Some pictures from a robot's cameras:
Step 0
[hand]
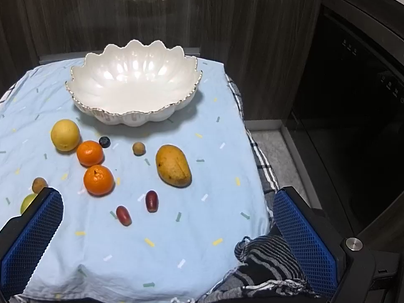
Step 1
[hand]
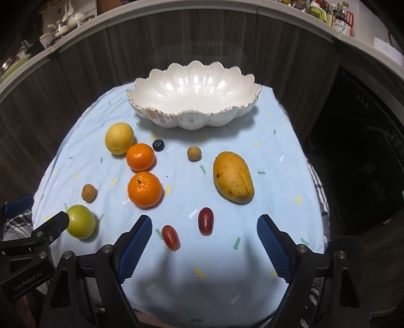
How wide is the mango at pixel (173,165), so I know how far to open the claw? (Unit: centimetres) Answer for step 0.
4.8 centimeters

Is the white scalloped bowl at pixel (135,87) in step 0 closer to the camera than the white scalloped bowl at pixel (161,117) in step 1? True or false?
False

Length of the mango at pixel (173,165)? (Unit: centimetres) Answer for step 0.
7.2 centimeters

